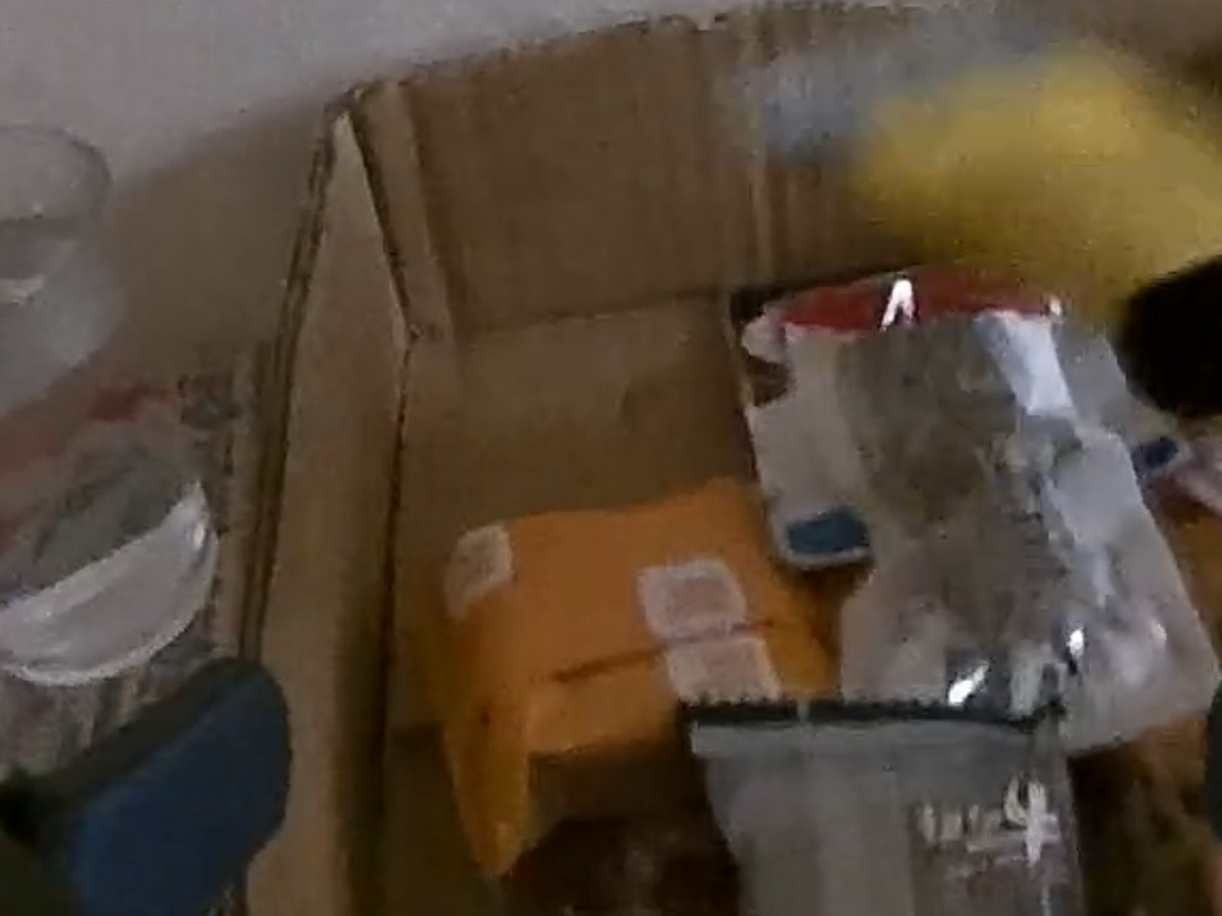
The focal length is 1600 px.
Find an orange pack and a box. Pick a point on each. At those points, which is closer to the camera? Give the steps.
Orange pack: pixel (581, 628), depth ~ 25.4 cm
Box: pixel (533, 232), depth ~ 36.2 cm
Depths: 25.4 < 36.2
Answer: orange pack
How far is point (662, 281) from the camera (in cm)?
37.3
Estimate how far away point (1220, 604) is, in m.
0.258
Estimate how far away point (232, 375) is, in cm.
38.4
